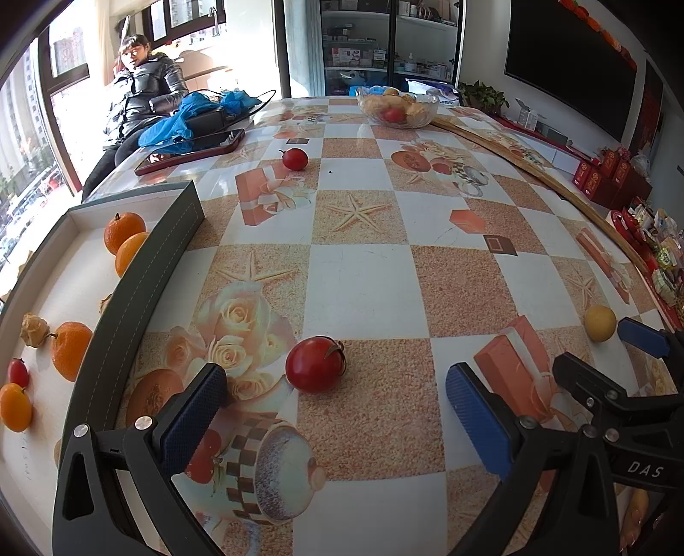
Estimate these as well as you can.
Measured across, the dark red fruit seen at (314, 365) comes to 1.0in.
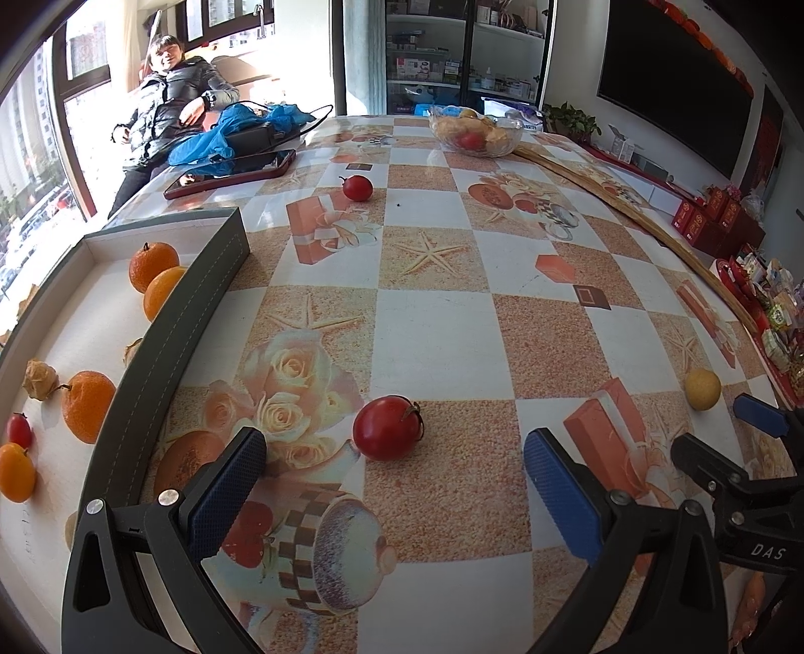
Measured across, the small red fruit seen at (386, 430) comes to 1.0in.
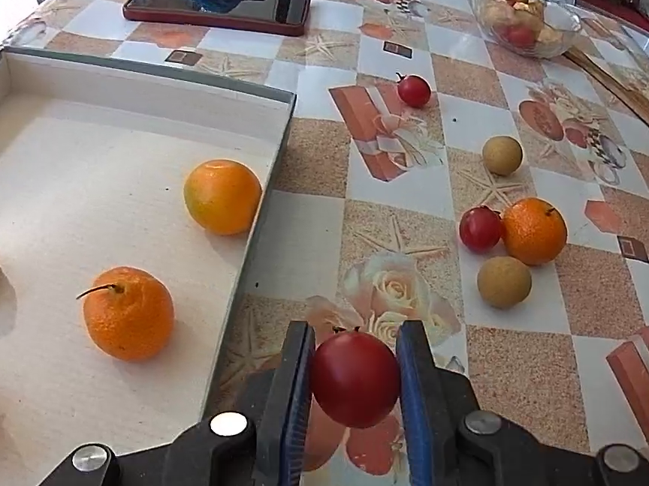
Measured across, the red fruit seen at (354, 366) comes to 0.9in.
